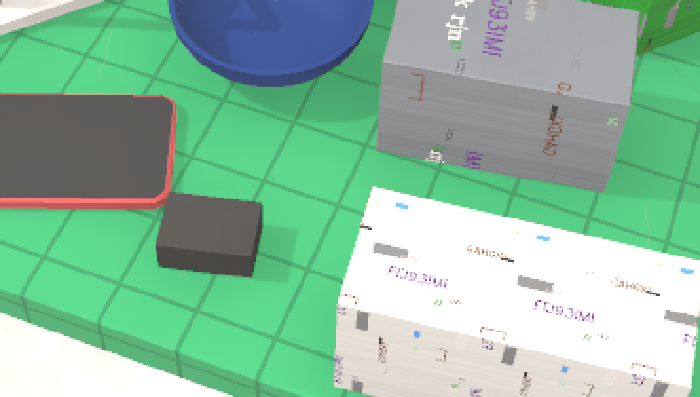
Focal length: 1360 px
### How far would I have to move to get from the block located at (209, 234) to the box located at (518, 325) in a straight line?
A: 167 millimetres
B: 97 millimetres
A

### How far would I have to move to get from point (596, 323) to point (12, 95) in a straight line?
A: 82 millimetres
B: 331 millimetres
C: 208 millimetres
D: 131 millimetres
B

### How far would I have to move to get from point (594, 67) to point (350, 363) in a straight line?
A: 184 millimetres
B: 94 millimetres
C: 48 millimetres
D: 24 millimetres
A

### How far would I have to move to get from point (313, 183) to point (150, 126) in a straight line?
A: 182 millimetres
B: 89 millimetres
B

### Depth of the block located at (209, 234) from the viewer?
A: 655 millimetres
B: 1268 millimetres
A

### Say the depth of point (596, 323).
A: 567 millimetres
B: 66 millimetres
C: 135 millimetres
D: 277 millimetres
A

